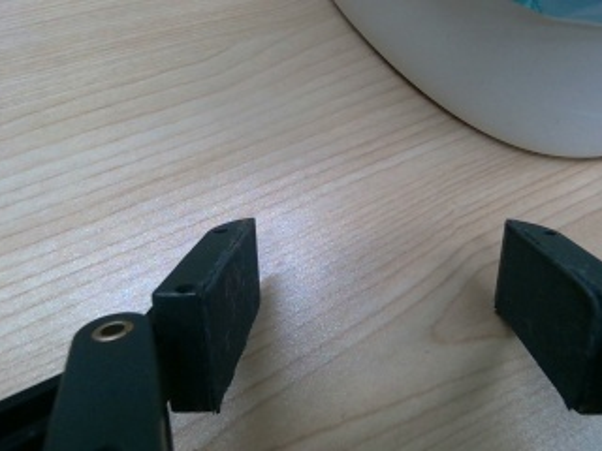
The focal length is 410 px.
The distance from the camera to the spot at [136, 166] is 13.2 cm.
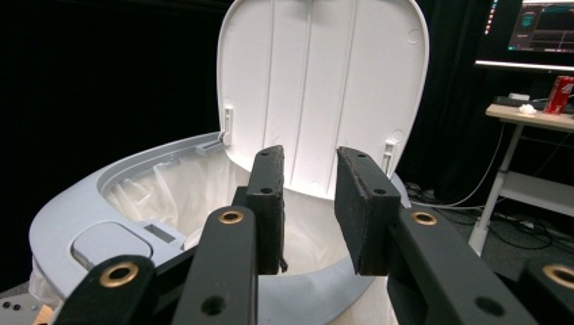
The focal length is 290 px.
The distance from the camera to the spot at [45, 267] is 12.2 cm.
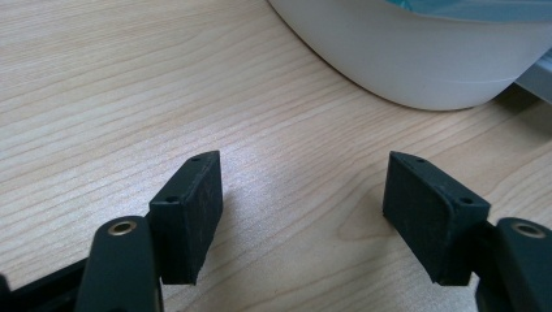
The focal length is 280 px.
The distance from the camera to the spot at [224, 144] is 12.0 cm.
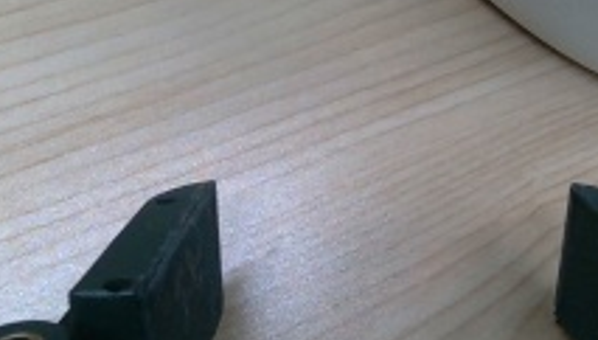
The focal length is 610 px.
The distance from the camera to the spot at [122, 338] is 6.4 cm.
